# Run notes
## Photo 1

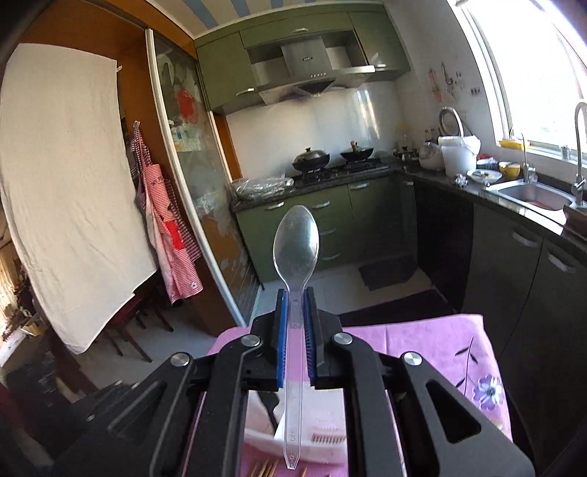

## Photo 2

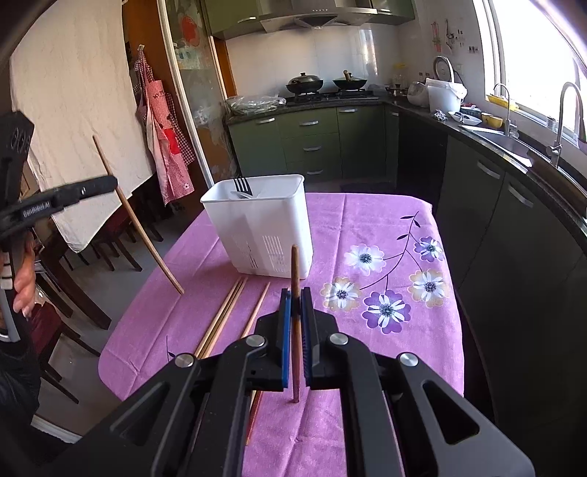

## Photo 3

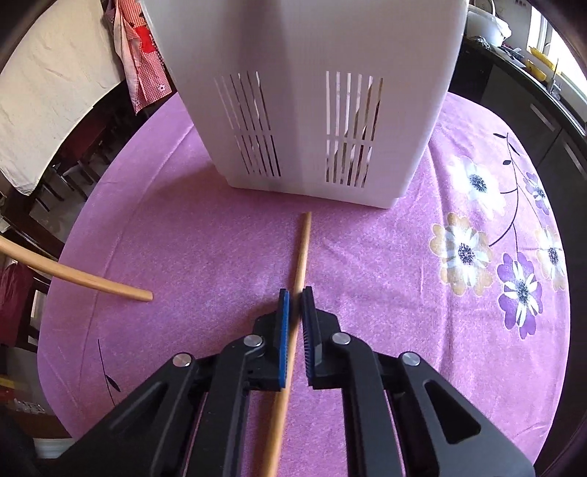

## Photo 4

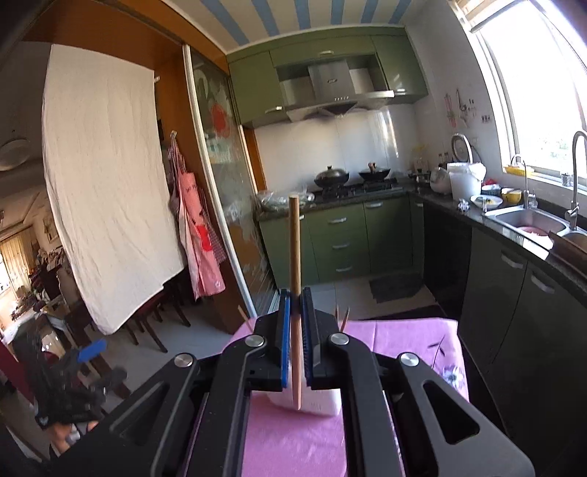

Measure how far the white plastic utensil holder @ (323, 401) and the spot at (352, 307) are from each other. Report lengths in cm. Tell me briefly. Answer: I'd say 151 cm.
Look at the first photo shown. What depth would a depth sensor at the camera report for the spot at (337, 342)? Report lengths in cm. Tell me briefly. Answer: Maybe 8 cm.
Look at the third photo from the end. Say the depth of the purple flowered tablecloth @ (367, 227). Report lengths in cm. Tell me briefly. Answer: It's roughly 44 cm from the lens.
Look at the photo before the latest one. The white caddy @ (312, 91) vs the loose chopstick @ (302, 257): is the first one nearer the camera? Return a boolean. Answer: True
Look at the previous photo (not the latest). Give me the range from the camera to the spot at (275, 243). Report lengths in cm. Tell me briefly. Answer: 15 cm from the camera.
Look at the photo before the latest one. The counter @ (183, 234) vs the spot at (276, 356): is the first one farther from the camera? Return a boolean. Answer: True
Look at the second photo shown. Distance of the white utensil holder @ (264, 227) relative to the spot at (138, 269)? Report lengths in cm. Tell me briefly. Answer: About 183 cm apart.
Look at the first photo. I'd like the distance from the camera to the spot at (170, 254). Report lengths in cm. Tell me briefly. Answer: 111 cm.
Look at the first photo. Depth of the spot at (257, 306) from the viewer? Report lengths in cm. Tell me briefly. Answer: Looks like 178 cm.
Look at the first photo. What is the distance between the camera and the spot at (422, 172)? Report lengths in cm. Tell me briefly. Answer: Roughly 121 cm from the viewpoint.
